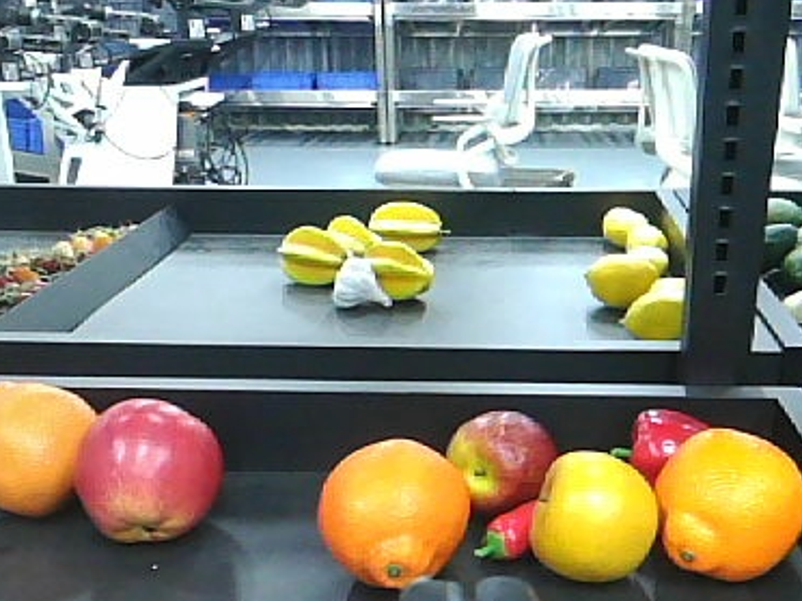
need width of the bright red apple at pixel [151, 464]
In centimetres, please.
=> 9.2 cm, roughly.
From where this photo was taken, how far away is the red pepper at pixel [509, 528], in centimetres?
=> 68.8 cm or so.
